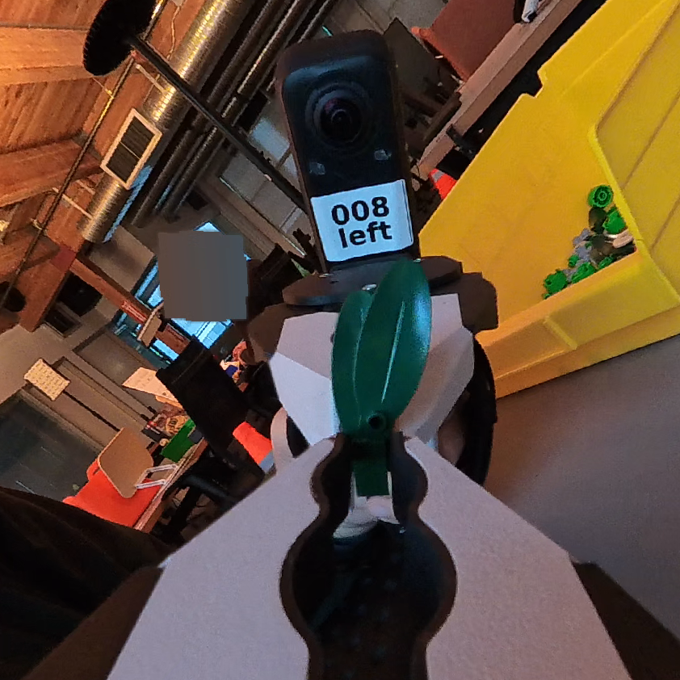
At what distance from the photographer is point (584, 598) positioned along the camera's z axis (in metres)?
0.081

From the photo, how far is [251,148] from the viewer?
2963mm

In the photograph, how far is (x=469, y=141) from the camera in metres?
1.607

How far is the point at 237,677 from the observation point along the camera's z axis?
0.071 meters

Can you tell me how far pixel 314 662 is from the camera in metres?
0.073

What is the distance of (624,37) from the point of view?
51.4 centimetres
